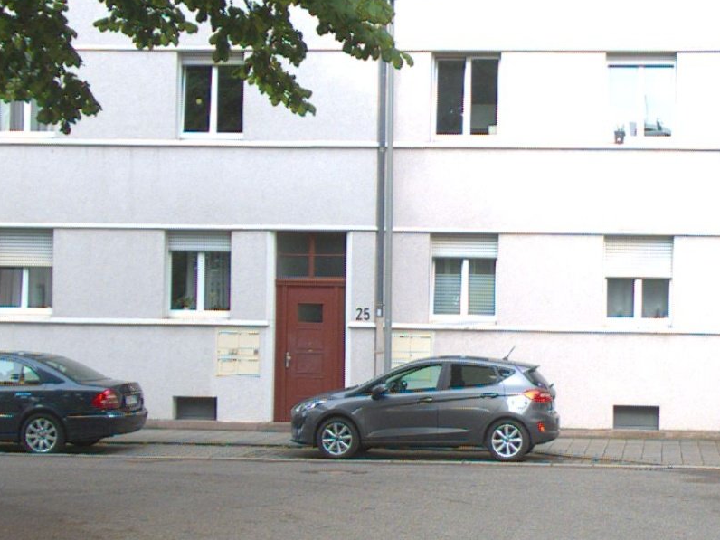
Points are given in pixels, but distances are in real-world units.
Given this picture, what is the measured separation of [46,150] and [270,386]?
5.66 meters

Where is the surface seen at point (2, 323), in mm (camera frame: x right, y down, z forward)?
(-6288, 925, 26874)

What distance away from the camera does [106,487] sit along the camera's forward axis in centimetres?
1674

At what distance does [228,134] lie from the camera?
3126cm

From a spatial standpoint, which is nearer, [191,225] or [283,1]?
[283,1]

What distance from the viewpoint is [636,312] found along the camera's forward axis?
24.8m

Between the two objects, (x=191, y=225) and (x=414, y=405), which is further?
(x=191, y=225)

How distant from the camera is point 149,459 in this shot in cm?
2127

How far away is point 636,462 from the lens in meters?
20.8

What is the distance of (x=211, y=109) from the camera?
26413 mm

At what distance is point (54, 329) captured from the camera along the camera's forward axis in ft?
87.4

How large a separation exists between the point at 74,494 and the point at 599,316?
11.4m

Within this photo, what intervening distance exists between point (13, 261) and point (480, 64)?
30.3ft

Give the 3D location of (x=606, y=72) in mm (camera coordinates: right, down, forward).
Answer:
(4240, -3250, 25071)

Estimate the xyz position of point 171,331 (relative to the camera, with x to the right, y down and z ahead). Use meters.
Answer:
(-3.28, 1.05, 26.26)

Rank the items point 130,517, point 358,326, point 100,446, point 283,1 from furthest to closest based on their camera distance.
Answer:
point 358,326
point 100,446
point 130,517
point 283,1

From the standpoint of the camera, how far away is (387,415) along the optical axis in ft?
70.0

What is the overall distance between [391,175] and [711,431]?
22.3 ft

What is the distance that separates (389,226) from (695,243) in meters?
5.25

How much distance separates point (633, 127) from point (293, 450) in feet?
26.6

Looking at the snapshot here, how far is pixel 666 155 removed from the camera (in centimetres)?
2474

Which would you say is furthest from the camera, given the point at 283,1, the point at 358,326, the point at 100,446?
the point at 358,326
